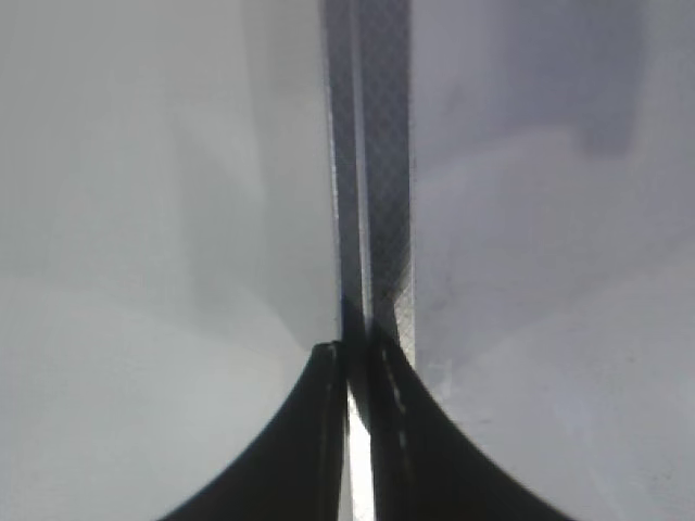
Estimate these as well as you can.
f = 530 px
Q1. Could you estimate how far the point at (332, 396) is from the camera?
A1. Approximately 9.2 cm.

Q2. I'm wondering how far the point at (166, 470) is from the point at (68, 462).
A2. Approximately 2.4 cm.

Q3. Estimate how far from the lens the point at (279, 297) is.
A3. Approximately 12.2 cm.

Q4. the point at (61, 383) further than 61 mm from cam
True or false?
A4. True.

